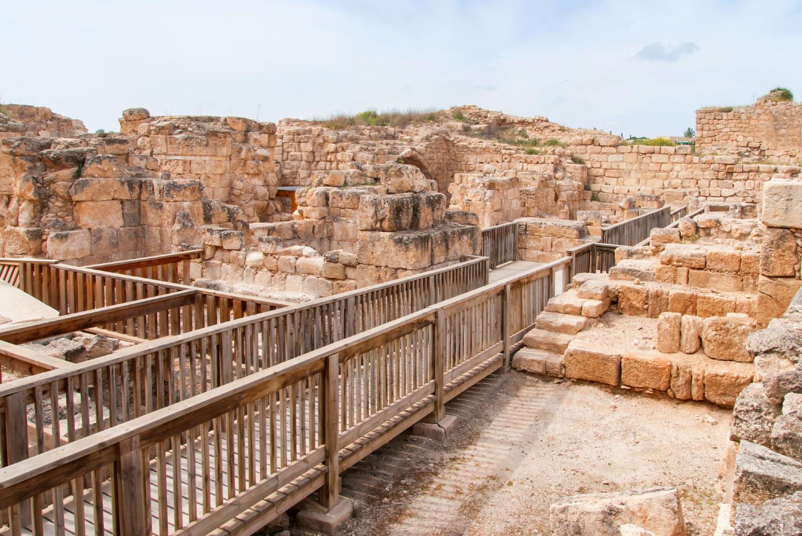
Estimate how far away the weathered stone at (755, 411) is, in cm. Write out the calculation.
Opposite edges: (761, 383), (750, 441)
True size ≈ 28.5 cm
Size in the image = √((761 - 750)² + (441 - 383)²) = 59 px
Focal length ≈ 630 px
Depth = focal length · true size / size in the image = 630 · 28.5 / 59 = 304.3 cm
